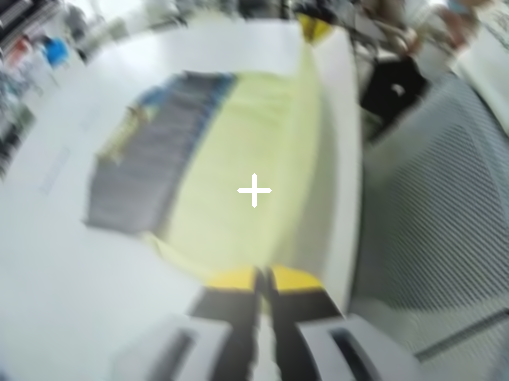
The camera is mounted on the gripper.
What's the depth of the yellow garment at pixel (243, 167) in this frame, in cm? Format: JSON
{"estimate_cm": 26.2}
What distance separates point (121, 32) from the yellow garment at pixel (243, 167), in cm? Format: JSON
{"estimate_cm": 314.7}
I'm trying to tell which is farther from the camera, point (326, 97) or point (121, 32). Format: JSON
{"estimate": "point (121, 32)"}
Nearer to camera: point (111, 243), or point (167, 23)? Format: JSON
{"estimate": "point (111, 243)"}
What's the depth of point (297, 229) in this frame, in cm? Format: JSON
{"estimate_cm": 21.9}
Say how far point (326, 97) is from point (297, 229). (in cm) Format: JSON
{"estimate_cm": 22.5}
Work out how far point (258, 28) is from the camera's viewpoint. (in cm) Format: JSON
{"estimate_cm": 49.9}
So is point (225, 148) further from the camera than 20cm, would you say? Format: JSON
{"estimate": true}
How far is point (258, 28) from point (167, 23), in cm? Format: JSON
{"estimate_cm": 388.2}
